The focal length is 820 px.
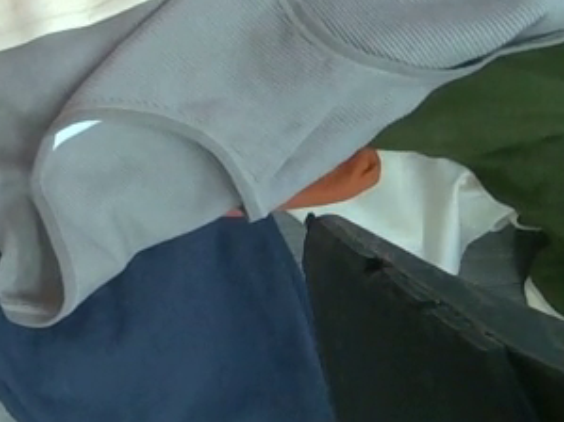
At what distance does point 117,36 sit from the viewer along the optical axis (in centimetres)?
32.7

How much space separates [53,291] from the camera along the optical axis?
0.334 m

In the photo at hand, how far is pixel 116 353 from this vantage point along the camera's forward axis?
363 millimetres

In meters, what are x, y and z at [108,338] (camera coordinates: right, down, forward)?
(-0.077, 0.057, 0.361)

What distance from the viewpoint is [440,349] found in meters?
0.102

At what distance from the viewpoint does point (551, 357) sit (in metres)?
0.087

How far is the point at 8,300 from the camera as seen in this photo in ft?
1.098

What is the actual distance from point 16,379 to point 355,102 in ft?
0.607

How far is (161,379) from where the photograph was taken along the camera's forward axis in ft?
1.222

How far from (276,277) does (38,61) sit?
0.496ft

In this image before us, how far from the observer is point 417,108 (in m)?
0.367

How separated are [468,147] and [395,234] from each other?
6.0 cm

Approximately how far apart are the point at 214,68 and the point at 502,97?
0.409 feet

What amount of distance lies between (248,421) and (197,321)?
2.05 inches

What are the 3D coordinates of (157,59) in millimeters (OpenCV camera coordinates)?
(-49, -61, 322)

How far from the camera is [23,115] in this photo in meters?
0.331

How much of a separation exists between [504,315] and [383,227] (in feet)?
1.044

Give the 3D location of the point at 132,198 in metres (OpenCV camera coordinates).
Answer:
(-0.063, -0.005, 0.346)
